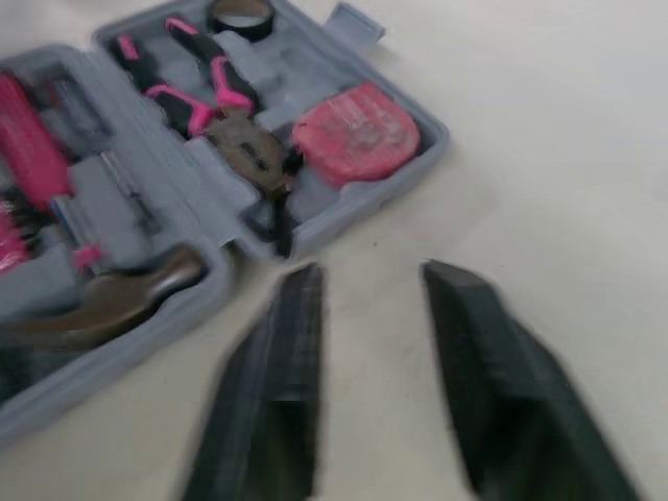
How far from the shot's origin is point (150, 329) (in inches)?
6.21

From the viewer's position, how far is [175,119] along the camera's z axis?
0.209m

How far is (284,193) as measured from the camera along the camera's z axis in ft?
0.644

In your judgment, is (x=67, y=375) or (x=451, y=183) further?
(x=451, y=183)

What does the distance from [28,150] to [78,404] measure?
0.127 metres

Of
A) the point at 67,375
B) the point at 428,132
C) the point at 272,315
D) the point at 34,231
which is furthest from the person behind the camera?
the point at 428,132

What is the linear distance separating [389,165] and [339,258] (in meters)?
0.051

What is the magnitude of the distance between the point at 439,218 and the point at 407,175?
0.027 metres

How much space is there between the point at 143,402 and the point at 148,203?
0.287 ft

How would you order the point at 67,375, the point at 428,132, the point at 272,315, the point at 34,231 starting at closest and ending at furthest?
the point at 272,315 < the point at 67,375 < the point at 34,231 < the point at 428,132

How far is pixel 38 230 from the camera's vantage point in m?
0.181

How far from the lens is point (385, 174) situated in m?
0.197

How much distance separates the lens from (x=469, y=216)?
20.3cm

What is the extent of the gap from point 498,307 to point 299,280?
0.128 feet

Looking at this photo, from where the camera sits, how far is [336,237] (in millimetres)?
193

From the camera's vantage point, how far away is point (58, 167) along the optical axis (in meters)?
0.192

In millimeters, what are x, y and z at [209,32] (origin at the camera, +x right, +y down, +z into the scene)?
(-79, -140, 254)

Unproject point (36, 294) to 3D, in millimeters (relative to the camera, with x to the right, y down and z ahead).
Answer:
(-123, 17, 166)

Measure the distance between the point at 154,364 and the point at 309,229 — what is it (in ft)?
0.278

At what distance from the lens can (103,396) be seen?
159 mm

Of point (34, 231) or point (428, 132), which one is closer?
point (34, 231)

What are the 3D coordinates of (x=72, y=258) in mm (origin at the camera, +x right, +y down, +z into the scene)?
(-112, 2, 173)
